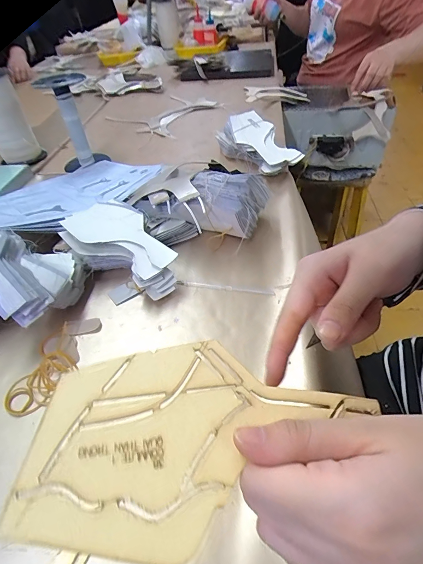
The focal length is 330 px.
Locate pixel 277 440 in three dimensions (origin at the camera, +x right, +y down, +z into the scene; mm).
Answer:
(28, 66, 136)

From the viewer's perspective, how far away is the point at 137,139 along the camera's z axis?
78.4cm

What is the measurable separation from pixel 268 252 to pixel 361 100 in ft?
2.27

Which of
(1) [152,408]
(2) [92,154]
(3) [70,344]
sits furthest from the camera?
(2) [92,154]

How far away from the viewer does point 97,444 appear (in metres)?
0.14

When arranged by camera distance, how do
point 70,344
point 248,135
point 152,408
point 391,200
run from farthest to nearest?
1. point 391,200
2. point 248,135
3. point 70,344
4. point 152,408

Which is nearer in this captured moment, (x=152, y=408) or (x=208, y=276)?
(x=152, y=408)

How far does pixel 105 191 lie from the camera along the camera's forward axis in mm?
553

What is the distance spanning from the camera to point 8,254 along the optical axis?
366 mm

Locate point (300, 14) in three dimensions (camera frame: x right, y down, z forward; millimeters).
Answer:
(323, -973, 1187)

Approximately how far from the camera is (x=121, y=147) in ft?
2.48

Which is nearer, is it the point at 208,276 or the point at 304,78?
the point at 208,276

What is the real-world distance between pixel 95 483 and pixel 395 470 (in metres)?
0.12

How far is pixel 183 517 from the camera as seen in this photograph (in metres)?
0.13

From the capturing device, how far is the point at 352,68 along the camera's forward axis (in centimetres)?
108.5

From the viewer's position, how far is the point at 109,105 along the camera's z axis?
3.185 feet

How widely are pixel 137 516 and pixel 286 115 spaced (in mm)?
933

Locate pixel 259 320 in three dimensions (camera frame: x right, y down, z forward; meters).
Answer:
(0.056, 0.044, 0.375)

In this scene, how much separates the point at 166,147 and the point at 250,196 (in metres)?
0.36

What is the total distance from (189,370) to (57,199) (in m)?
0.47

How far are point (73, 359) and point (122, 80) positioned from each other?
39.74 inches

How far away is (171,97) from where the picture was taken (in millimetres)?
974

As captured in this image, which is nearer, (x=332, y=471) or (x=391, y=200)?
(x=332, y=471)
